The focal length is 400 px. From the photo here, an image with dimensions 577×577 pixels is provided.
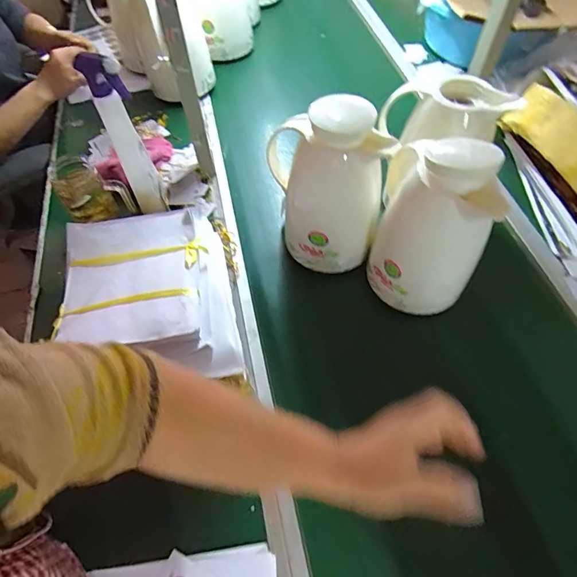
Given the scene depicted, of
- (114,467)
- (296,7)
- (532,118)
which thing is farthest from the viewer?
(296,7)

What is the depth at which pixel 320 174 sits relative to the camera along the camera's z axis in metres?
0.58

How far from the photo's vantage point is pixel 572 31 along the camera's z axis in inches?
33.80

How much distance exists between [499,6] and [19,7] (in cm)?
116.7

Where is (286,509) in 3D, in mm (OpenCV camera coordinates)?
(-3, 278, 501)

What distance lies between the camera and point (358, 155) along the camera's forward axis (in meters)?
0.55

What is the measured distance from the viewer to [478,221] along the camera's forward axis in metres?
0.51

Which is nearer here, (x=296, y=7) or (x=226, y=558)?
(x=226, y=558)

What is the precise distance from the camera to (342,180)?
1.879 ft

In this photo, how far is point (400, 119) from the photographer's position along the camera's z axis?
2.269ft

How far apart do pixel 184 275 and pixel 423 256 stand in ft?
1.12

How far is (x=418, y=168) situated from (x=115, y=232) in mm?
457

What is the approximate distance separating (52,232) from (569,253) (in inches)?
38.78

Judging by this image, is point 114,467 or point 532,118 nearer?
point 114,467

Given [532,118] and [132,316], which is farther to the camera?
[532,118]

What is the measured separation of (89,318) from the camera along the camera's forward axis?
53.6cm

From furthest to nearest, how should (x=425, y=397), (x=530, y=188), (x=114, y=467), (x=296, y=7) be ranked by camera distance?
(x=296, y=7) → (x=530, y=188) → (x=425, y=397) → (x=114, y=467)

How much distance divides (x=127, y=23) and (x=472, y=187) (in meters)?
0.97

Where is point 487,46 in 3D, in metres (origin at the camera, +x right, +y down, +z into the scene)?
(0.385, -0.468, 0.769)

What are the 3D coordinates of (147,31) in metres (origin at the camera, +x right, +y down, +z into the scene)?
(-0.328, -0.596, 0.920)

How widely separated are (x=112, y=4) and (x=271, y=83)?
445mm

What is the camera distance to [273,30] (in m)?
1.27

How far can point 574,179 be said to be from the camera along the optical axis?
684mm
